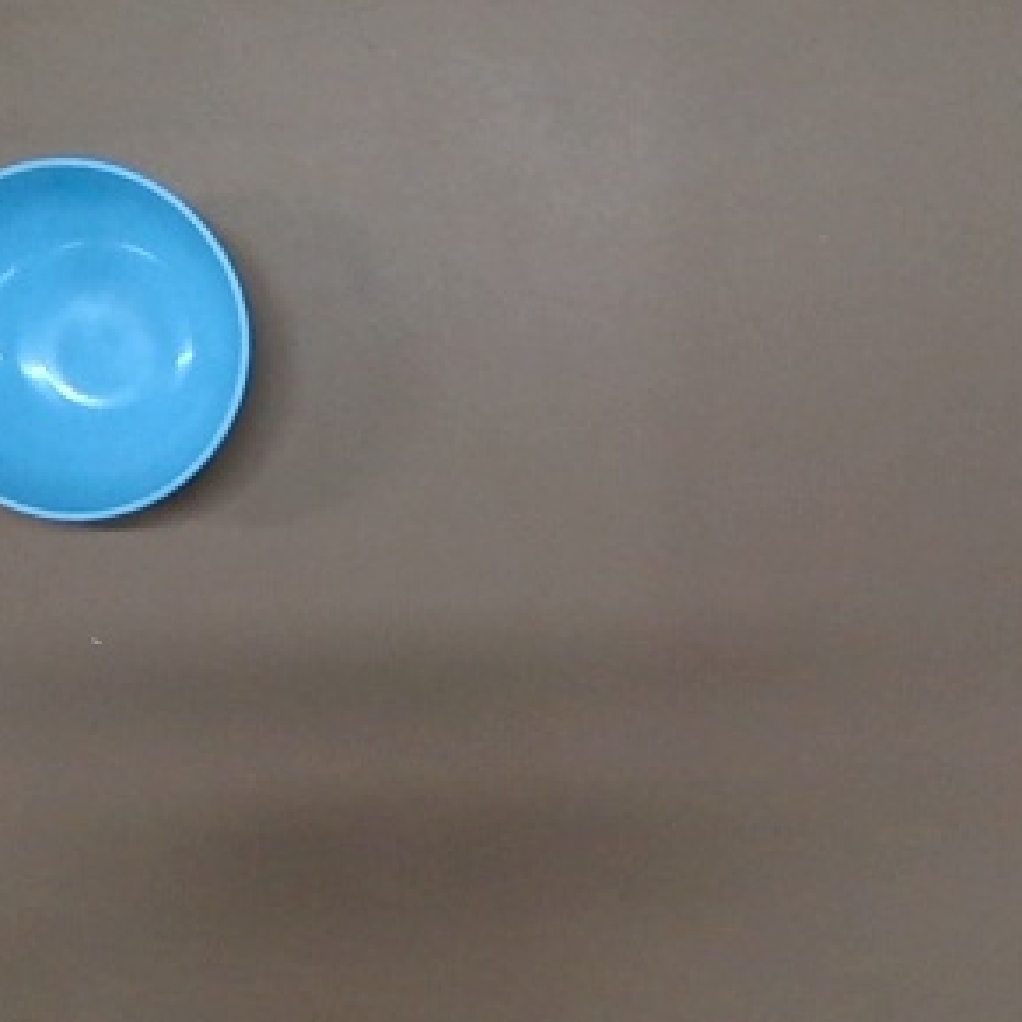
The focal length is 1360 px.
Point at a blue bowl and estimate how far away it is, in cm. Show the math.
Position in the image: (68, 306)
Edges: (70, 159), (70, 519)
Apparent size = 519 - 159 = 360 px
Physical size ≈ 13.6 cm
Distance from the camera = focal length * physical size / apparent size = 1360 * 13.6 / 360 = 51.4 cm
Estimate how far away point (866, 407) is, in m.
0.561
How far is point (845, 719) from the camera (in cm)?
57.8
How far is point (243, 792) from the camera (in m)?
0.582
